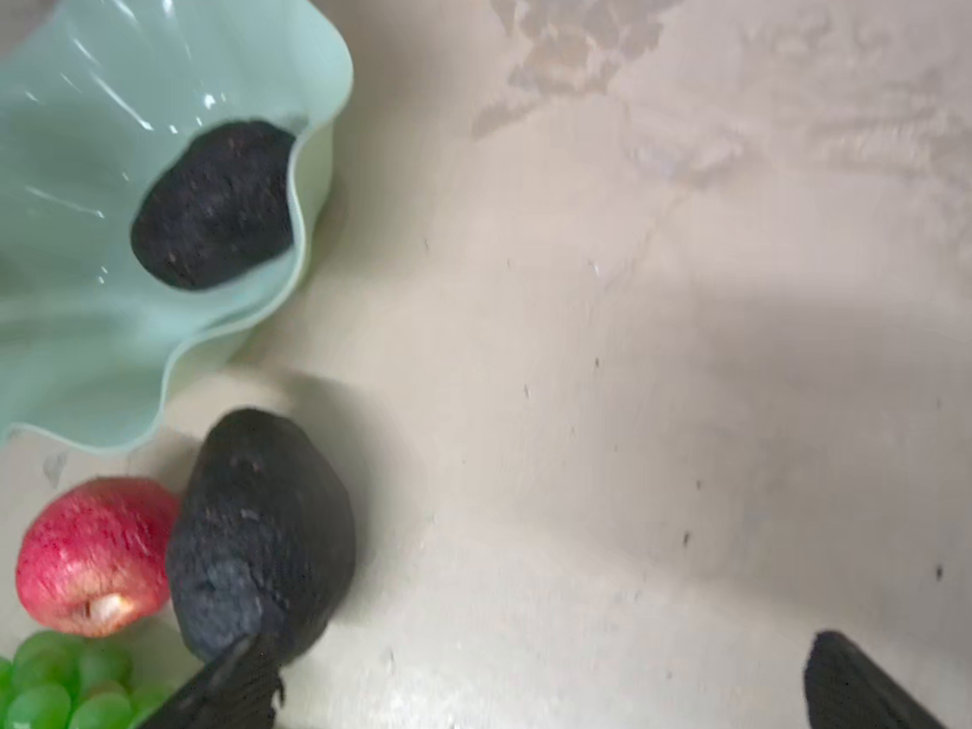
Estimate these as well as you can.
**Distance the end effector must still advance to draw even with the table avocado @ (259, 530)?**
3.3 inches

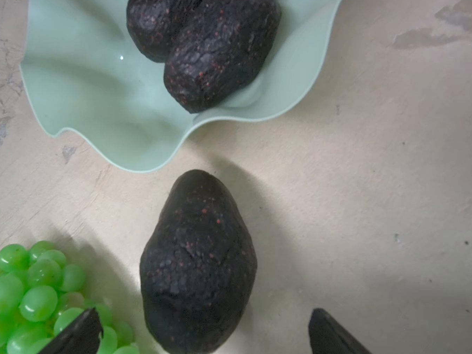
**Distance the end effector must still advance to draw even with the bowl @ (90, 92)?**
5.3 inches

